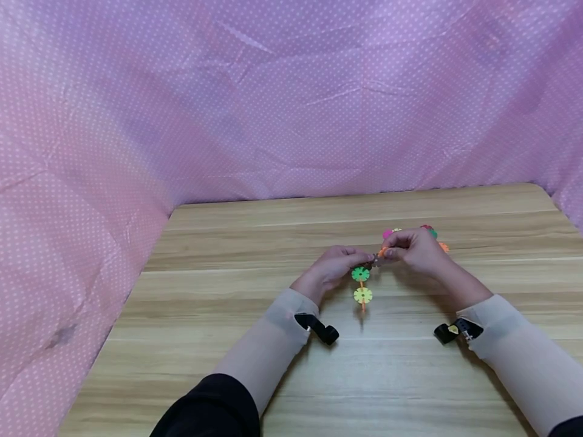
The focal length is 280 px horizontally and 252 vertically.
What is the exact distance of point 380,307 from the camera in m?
0.545

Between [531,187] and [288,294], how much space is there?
68.9cm

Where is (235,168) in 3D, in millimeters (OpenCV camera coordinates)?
(-145, -145, 749)

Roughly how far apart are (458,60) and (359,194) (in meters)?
0.387

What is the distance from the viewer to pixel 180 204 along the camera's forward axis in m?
0.842

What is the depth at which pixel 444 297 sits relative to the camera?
1.756 feet

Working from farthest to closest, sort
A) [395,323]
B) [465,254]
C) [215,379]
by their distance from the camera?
1. [465,254]
2. [395,323]
3. [215,379]

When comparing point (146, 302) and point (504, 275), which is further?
point (146, 302)

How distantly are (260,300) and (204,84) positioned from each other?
50.4 centimetres

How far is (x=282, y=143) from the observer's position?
0.681 m

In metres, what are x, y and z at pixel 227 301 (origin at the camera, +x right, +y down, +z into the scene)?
(-0.135, 0.197, 0.608)

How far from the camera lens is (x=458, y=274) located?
1.470 feet

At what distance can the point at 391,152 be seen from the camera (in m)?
0.638

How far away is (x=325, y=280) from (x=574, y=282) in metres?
0.469

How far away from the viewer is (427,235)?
49.1 centimetres

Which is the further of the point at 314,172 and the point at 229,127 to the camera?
the point at 314,172

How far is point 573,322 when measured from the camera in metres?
0.449

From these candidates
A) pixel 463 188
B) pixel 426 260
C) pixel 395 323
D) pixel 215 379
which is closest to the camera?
pixel 215 379

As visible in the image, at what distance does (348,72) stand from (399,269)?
1.478 ft

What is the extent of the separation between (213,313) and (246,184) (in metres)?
0.381

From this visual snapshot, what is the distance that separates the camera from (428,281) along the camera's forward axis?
1.826ft

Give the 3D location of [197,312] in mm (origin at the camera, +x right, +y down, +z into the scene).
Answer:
(-196, 219, 601)

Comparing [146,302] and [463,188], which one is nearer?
[146,302]
